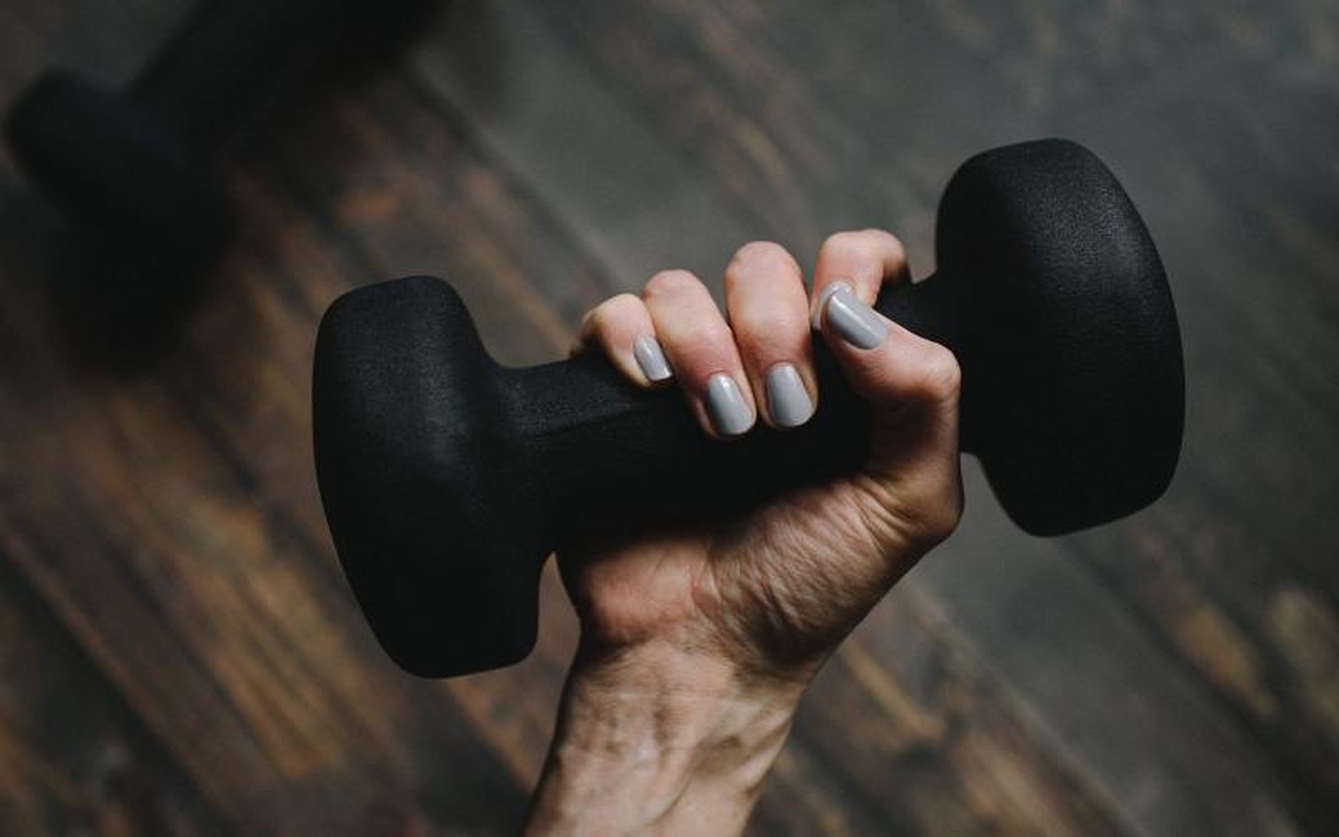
the dumbbell end cap at [420, 481] end-to-end length ... 88 mm
the black dumbbell at [641, 456] actual length ... 196 mm
the black dumbbell at [641, 456] depth (from camera) ... 370 mm
the dumbbell end cap at [420, 481] / the black dumbbell at [641, 456] distance ... 55 mm
